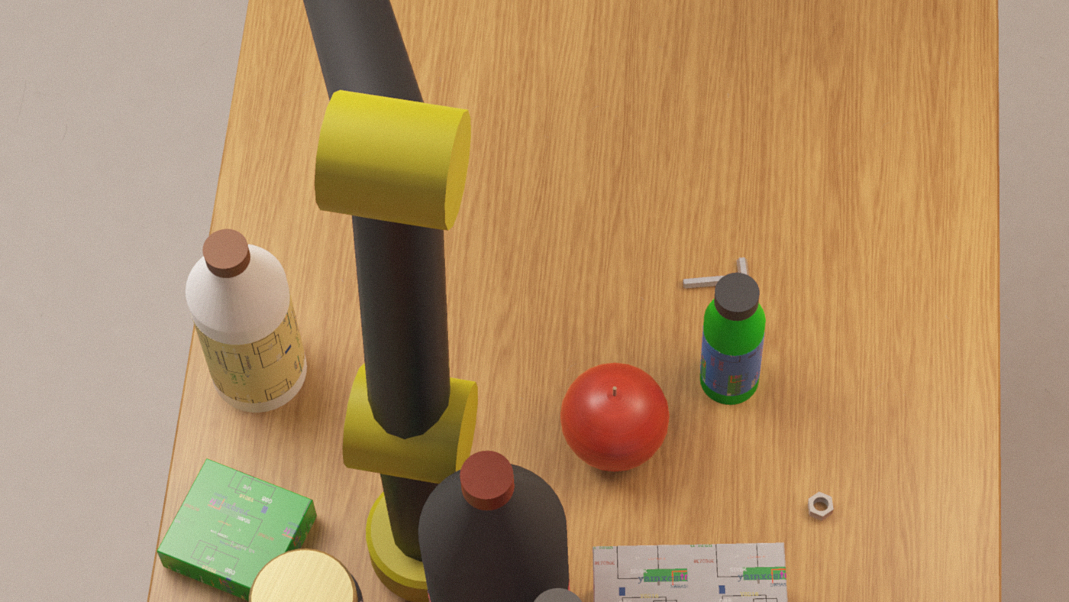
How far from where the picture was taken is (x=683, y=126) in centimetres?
186.3

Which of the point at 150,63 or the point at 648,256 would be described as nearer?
the point at 648,256

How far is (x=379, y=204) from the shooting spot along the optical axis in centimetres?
131.4

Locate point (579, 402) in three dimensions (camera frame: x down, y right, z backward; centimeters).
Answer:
(6.9, 3.0, -168.6)

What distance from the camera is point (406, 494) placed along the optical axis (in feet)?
5.142

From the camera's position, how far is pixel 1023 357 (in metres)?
2.486

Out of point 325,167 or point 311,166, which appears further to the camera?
point 311,166

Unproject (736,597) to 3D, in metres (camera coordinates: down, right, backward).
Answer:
(0.192, 0.131, -1.601)

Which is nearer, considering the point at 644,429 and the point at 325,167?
the point at 325,167

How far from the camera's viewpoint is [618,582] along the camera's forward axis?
5.277 feet

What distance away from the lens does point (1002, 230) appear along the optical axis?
2.556 meters

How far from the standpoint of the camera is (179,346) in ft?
8.266

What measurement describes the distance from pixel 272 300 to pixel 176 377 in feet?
2.864

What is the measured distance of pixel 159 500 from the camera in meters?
2.438

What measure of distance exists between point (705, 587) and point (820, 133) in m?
0.414

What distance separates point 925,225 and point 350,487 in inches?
18.24

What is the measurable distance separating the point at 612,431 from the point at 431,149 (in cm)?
42.6

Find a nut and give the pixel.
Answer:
[822, 499]
